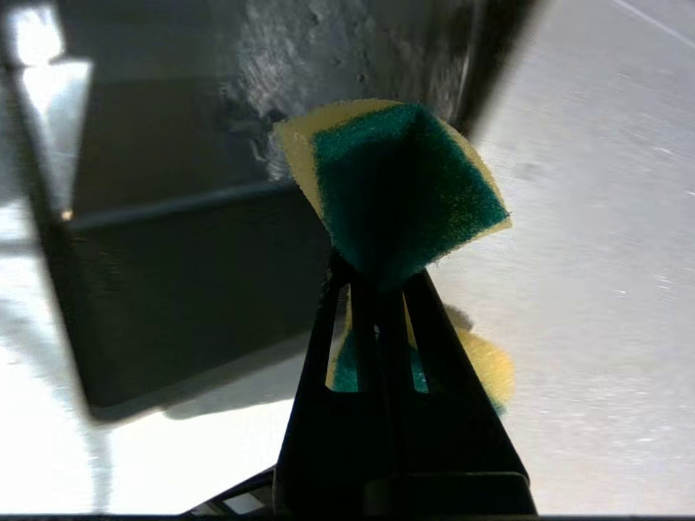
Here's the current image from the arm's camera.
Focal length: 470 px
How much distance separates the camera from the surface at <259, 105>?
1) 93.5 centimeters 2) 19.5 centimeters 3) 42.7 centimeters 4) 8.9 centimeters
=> 3
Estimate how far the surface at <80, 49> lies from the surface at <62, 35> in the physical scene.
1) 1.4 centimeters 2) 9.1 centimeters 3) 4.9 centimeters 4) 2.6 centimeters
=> 1
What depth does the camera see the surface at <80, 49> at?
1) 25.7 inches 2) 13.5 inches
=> 2
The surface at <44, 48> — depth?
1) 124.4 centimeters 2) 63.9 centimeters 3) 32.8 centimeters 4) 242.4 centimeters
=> 3
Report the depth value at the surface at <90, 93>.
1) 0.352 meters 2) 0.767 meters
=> 1
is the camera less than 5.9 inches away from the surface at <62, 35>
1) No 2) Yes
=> 1
